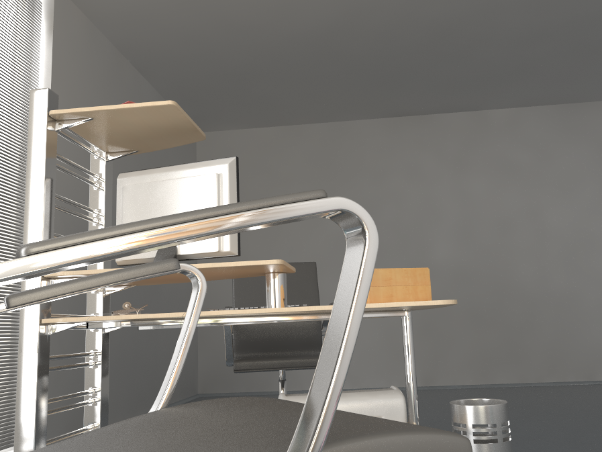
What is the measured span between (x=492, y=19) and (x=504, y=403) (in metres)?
3.45

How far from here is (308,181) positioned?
673 centimetres

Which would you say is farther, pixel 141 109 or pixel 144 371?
pixel 144 371

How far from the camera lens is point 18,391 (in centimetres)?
201

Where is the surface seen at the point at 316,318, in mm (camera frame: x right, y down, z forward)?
(57, 338, 2172)

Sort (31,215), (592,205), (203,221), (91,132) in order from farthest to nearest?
(592,205) > (91,132) > (31,215) > (203,221)

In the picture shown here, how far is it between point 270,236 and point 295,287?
3340mm

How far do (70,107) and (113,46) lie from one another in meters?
0.99

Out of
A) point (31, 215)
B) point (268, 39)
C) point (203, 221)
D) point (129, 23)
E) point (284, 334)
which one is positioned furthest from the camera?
point (268, 39)

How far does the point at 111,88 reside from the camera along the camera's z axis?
476cm

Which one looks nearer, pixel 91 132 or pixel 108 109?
pixel 108 109

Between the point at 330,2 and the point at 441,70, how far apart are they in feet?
5.38

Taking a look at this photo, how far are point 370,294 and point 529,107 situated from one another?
5.36 metres

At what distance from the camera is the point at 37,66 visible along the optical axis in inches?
151

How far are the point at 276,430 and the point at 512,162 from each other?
6.32 metres

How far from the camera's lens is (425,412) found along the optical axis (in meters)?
4.54

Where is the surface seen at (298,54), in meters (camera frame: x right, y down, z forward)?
(-0.02, -1.47, 5.12)

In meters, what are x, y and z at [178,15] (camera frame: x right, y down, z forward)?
(-0.91, -1.56, 4.42)

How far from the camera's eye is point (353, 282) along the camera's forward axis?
1.89 ft

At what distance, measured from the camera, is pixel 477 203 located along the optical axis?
6.44 meters

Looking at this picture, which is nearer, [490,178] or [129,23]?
[129,23]

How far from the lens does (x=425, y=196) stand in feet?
21.4

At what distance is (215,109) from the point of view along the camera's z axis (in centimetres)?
629
